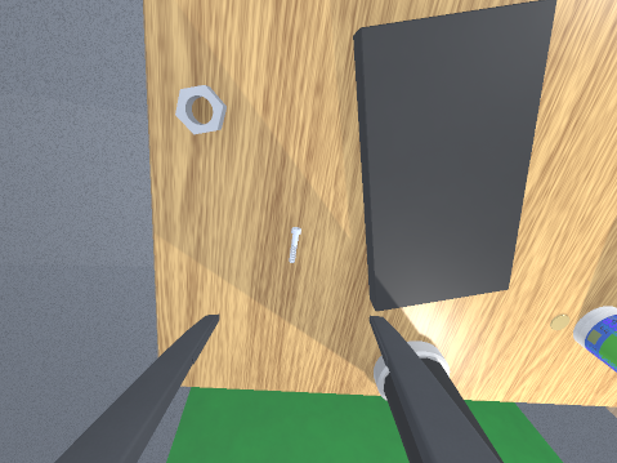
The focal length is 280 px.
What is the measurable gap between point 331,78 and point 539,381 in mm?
473

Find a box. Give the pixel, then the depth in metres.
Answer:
[447,147], 0.237 metres

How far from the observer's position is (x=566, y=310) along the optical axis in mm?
348

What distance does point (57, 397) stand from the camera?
120.0 cm

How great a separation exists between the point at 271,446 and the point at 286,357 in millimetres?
286

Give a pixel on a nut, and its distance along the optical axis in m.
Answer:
(187, 108), 0.219 m

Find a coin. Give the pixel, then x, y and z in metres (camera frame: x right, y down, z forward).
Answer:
[559, 323], at (0.308, 0.112, 0.352)

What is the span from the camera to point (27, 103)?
79.3 centimetres

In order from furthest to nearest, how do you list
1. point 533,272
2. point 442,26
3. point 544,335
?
point 544,335 → point 533,272 → point 442,26

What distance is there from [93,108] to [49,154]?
7.98 inches

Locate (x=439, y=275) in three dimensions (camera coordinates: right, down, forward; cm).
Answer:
(13.0, 4.4, 28.4)

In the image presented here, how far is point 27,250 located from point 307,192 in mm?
1180

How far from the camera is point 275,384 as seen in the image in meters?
0.352

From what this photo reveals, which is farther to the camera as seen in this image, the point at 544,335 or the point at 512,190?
the point at 544,335

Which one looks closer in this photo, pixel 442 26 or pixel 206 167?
pixel 442 26

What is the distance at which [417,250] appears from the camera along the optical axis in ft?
0.889

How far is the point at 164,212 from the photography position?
25.9 cm

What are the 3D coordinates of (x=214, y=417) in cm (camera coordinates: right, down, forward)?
(-17.8, 35.2, 53.0)

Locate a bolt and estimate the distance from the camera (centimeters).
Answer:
(294, 243), 27.4 centimeters

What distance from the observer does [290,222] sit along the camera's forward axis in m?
0.274

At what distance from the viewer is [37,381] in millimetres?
1158
